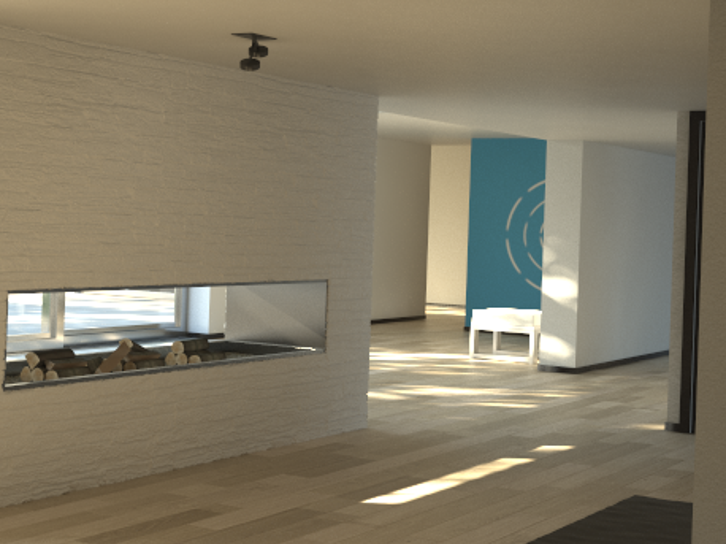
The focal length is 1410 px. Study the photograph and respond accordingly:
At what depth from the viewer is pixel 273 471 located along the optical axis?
6767mm

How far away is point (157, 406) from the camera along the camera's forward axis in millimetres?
6541

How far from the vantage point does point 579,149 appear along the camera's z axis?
11.9 m

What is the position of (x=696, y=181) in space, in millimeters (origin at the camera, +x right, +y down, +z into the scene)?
(2007, -550, 8651)

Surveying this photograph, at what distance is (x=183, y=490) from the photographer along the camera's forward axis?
6196 mm

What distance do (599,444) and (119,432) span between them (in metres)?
3.04

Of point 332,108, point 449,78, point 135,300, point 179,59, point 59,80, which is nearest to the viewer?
point 59,80

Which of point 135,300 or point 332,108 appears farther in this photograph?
point 135,300

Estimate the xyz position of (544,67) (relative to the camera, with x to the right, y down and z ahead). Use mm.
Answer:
(834, -945, 6535)

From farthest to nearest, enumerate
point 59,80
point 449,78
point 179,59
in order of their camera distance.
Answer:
point 449,78
point 179,59
point 59,80

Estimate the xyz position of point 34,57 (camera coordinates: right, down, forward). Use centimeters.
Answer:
(-135, -88, 567)

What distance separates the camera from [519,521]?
593cm

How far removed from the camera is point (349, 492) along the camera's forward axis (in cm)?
635

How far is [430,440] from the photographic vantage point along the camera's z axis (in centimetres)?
799

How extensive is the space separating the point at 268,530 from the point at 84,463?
1044mm

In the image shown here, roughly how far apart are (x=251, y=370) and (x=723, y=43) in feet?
13.1

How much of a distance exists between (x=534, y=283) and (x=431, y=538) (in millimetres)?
10430

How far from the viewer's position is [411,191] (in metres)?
17.4

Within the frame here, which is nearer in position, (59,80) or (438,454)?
(59,80)

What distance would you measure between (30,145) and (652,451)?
13.2 feet

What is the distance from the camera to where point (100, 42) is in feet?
19.7

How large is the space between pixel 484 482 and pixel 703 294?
10.4 feet

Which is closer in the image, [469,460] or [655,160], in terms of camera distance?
[469,460]
